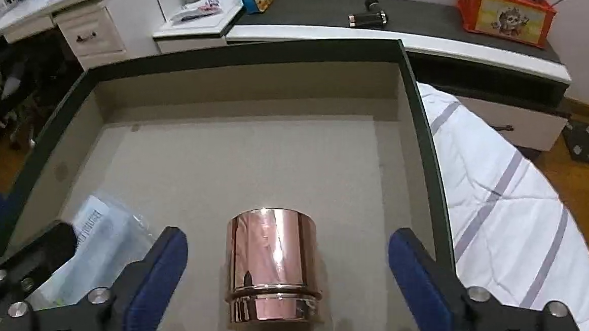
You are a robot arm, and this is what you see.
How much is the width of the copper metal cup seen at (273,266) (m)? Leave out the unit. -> 0.042
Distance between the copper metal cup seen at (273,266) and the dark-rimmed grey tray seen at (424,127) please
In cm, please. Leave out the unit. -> 10.4
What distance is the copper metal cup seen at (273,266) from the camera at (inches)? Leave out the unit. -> 5.0
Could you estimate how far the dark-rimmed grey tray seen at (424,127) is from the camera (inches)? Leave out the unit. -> 6.1
